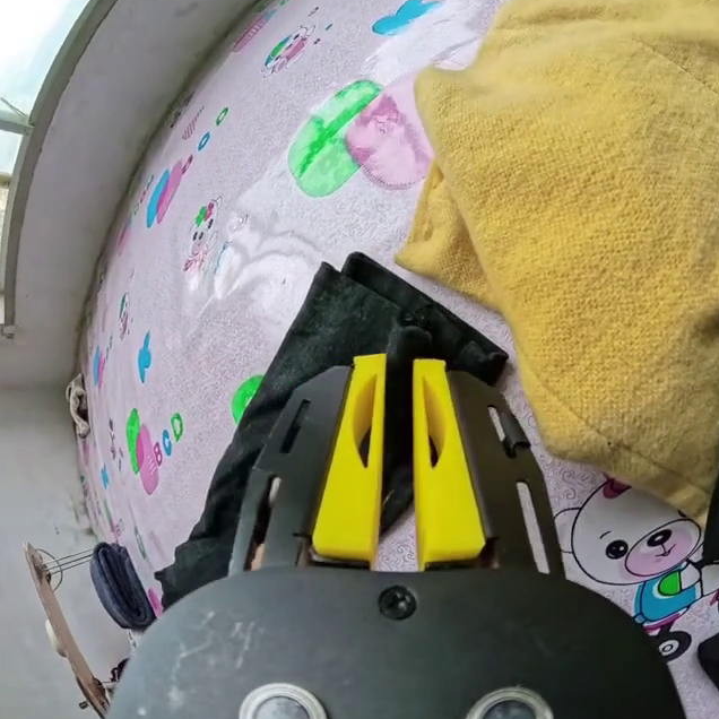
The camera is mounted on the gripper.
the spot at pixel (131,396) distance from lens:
65.2 centimetres
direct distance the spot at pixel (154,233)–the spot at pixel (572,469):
86.1 centimetres
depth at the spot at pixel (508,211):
12.6 centimetres
